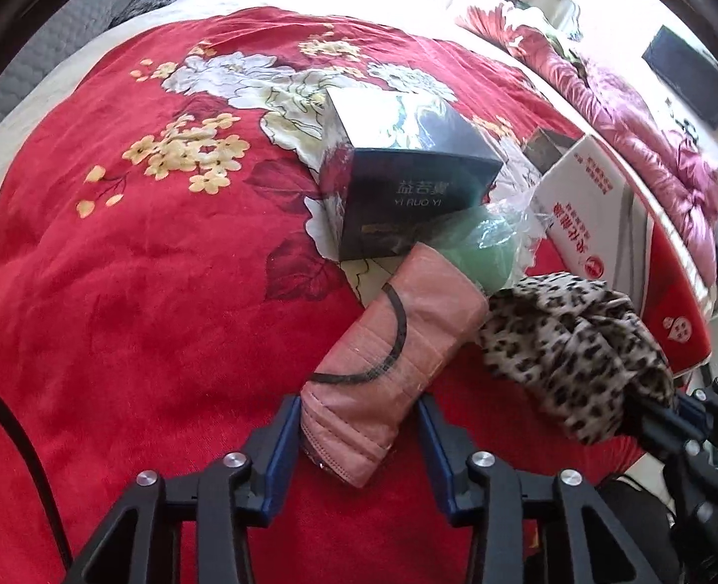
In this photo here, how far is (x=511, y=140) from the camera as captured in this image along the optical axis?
0.924 feet

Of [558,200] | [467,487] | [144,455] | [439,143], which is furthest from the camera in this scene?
[558,200]

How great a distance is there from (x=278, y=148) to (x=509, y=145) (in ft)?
0.765

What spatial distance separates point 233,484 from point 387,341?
7.2 cm

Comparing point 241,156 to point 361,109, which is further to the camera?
point 241,156

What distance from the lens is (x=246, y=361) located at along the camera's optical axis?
0.118 m

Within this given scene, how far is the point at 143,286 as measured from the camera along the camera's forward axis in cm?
11.5

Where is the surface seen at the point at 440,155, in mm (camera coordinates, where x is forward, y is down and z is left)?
(120, -59, -34)

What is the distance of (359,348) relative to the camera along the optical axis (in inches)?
4.38

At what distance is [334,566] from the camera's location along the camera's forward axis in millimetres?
83

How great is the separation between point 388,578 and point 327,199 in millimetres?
194

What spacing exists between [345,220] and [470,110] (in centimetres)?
26.8

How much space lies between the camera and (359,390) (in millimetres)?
105

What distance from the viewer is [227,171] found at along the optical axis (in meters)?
0.164

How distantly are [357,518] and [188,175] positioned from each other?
0.652ft

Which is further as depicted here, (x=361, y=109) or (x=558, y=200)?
(x=558, y=200)

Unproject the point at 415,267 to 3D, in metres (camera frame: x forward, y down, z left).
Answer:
(0.121, -0.010, -0.022)

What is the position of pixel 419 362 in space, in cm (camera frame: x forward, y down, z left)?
(10.9, 2.6, -2.2)

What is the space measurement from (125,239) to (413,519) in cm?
19.0

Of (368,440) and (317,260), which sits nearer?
(368,440)

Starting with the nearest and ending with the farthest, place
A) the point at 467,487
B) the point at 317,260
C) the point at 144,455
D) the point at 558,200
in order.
the point at 467,487 → the point at 144,455 → the point at 317,260 → the point at 558,200

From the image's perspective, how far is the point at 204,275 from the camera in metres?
0.129

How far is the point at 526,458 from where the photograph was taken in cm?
12.3
